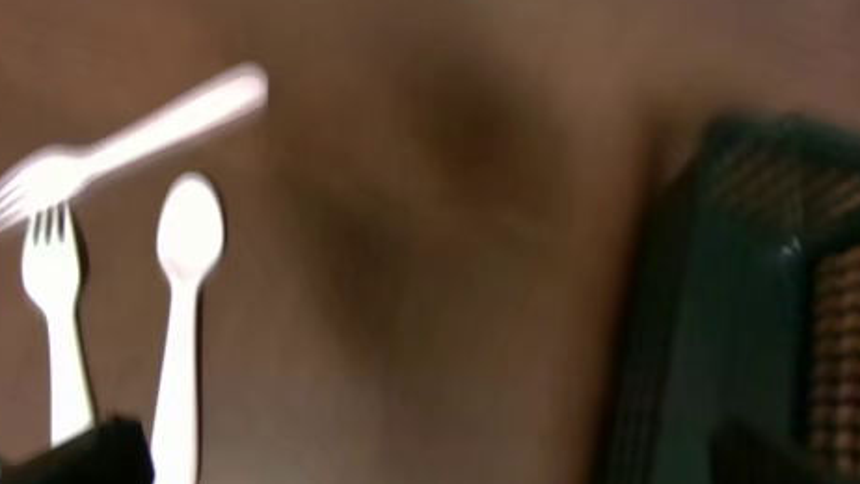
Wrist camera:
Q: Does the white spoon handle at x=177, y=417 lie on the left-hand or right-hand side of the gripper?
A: left
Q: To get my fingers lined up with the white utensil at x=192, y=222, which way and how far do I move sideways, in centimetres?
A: left by 12.4 cm
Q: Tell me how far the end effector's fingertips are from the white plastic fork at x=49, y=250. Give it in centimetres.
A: approx. 29.0 cm
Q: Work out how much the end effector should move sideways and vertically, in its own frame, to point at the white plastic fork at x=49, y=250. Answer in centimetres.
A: left by 19.3 cm; down by 7.1 cm
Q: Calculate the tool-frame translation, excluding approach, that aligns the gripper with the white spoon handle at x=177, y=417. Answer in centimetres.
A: left by 12.1 cm; down by 14.0 cm
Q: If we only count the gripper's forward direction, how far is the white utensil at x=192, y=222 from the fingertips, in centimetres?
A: approx. 22.4 cm
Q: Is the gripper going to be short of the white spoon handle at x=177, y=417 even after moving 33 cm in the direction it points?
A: no
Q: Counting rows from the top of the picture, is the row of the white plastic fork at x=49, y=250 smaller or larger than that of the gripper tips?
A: smaller
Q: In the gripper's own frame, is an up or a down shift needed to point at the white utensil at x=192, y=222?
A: down
